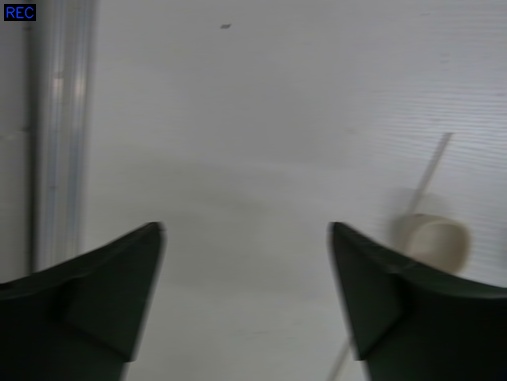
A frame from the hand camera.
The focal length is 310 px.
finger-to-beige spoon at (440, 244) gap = 165 millimeters
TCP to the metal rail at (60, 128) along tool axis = 185 millimeters
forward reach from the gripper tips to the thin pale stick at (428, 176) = 75 millimeters
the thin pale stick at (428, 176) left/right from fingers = right: 137 millimeters
